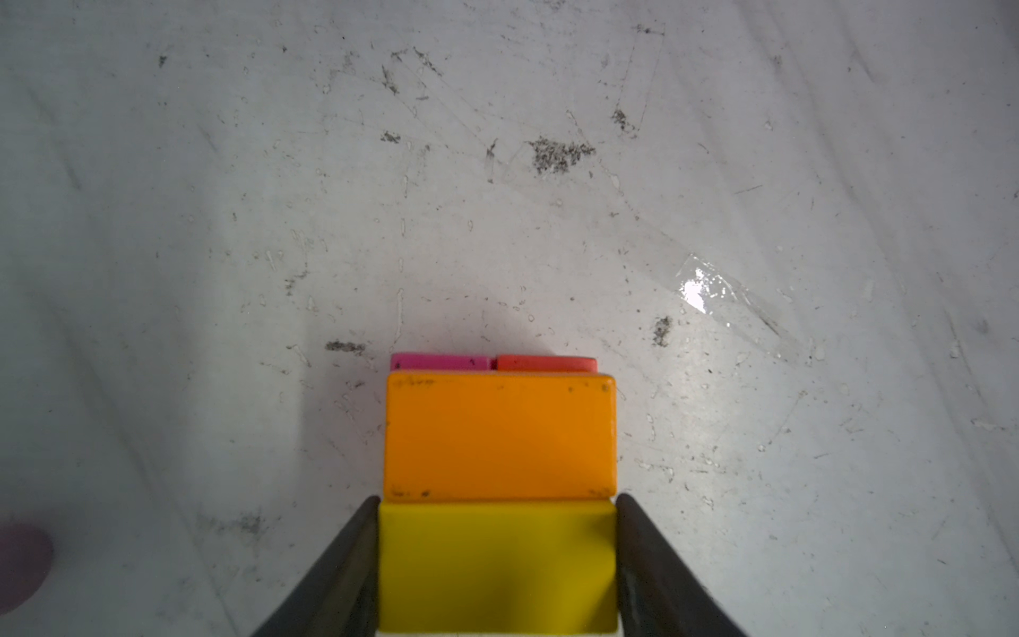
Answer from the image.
* **estimated depth of the yellow block located at [495, 568]:** 8.5cm
* **real length of the orange block located at [499, 435]:** 5.7cm
